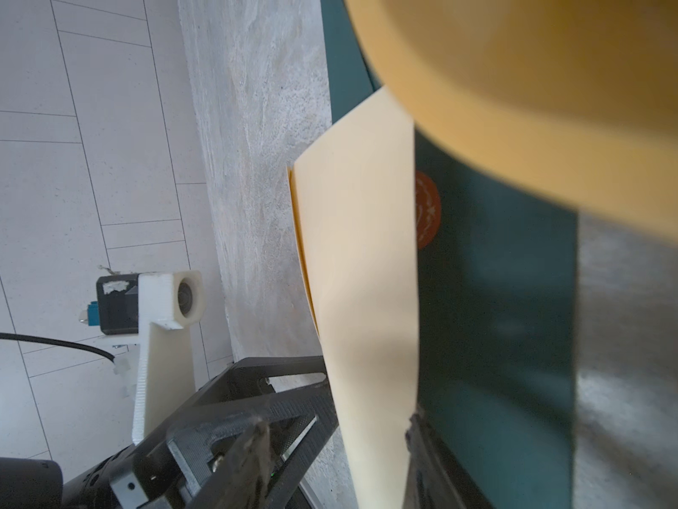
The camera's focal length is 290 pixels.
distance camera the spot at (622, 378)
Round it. 7 centimetres.
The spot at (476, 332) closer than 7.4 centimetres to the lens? No.
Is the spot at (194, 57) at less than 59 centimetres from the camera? Yes.
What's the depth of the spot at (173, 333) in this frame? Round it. 17 centimetres.
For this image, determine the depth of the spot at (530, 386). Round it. 9 centimetres.
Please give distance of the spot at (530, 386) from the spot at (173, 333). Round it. 19 centimetres.
